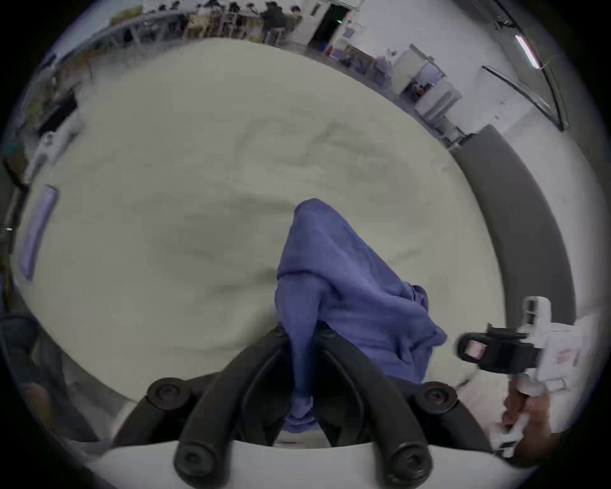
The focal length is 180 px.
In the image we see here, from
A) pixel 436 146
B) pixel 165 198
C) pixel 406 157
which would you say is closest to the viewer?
pixel 165 198

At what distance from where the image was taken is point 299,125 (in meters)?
0.326

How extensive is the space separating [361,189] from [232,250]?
245mm

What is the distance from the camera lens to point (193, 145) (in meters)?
0.223

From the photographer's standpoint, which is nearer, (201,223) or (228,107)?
(201,223)

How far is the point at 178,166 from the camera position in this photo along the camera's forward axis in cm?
20.2

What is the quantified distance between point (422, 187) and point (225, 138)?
19.44 inches

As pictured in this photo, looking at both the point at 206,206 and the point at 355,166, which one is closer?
the point at 206,206

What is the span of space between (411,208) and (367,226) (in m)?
0.167

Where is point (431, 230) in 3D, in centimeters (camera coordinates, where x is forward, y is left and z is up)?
(36.2, -30.0, 3.4)

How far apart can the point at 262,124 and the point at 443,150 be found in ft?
3.835

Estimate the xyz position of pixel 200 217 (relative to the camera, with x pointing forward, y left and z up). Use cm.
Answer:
(19.4, 12.7, 3.4)

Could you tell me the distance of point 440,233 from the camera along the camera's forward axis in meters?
0.377

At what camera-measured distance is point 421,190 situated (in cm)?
41.5

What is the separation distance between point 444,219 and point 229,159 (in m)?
0.542

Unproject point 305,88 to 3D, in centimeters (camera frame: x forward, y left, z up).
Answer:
(43.4, 0.2, 50.0)

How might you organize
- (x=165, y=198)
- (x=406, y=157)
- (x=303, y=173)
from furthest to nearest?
(x=406, y=157) → (x=303, y=173) → (x=165, y=198)

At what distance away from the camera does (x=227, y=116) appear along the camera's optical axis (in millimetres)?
270

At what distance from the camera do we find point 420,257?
0.311 meters

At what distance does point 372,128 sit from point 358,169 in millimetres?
266

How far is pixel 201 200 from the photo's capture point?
200mm

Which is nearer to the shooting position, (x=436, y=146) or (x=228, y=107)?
(x=228, y=107)

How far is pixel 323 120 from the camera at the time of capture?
367mm
